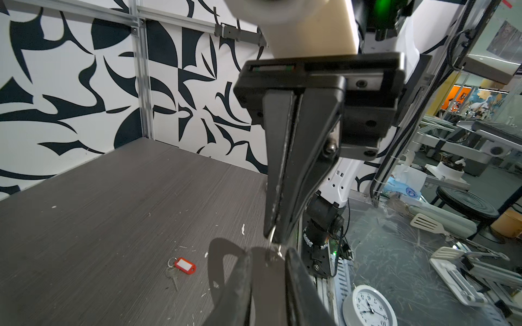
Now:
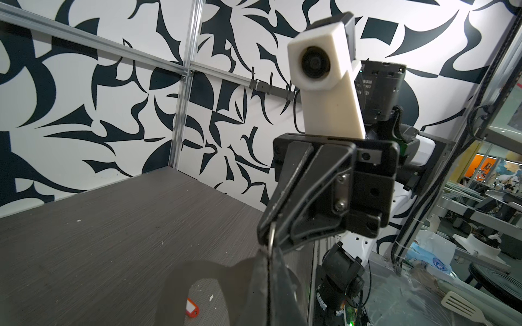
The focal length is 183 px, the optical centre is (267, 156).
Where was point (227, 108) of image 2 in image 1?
[194, 64]
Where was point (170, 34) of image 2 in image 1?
out of view
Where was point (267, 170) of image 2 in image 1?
[249, 128]
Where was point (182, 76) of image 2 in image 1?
[133, 28]
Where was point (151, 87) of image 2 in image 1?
[96, 46]
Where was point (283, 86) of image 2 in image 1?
[253, 29]
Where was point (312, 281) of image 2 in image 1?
[299, 225]
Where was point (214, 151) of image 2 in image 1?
[189, 114]
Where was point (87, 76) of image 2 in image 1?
[4, 39]
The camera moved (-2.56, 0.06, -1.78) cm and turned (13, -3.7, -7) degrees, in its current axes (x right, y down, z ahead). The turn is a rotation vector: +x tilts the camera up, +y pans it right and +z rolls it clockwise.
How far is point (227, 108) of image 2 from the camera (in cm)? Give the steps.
Same point in image 1: (194, 64)
Lens distortion: small, but non-square pixels can throw off triangulation
Estimated depth ≈ 79.6 cm
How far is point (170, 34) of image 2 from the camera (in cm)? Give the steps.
Same point in image 1: out of view, so can't triangulate
Estimated depth ≈ 68.7 cm
